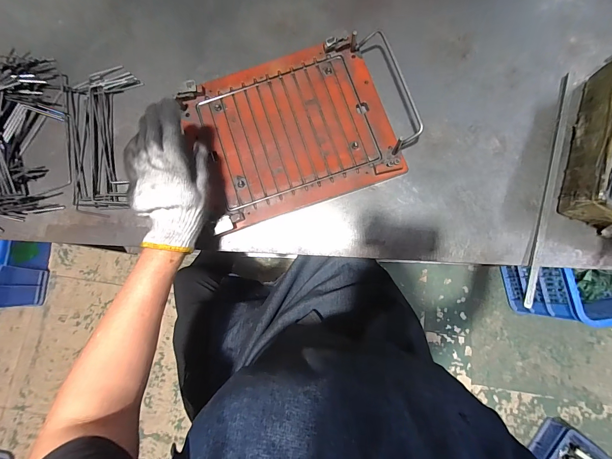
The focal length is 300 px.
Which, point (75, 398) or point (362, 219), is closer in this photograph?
point (75, 398)

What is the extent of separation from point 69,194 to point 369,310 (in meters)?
0.517

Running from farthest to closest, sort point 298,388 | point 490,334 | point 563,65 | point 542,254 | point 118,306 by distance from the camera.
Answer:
point 490,334, point 563,65, point 542,254, point 118,306, point 298,388

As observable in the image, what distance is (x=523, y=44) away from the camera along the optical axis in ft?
1.537

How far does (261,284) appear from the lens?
29.83 inches

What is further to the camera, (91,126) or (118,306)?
(91,126)

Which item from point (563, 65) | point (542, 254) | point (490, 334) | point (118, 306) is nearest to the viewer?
point (118, 306)

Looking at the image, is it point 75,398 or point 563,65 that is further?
point 563,65

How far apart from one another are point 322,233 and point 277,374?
0.729ft

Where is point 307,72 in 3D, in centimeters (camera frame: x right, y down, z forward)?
(0.3, -24.8, 46.7)

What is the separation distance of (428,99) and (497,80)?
10.9 cm

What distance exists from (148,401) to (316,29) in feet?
4.203

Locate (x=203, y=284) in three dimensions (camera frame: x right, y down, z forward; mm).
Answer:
(-218, 116, 630)

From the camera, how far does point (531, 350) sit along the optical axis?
103.3 cm

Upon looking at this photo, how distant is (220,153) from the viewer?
17.98 inches

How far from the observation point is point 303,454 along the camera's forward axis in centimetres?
20.0

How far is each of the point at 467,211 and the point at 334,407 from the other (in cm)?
33.8

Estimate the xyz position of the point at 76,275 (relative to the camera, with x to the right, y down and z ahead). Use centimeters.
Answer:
(-91.8, 18.2, 118.5)

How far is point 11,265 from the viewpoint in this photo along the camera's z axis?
3.448ft

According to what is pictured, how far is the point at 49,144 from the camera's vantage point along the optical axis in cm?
48.4

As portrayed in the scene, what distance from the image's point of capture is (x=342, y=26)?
1.597 feet

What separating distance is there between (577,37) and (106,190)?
0.777m

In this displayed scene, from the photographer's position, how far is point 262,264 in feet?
3.754
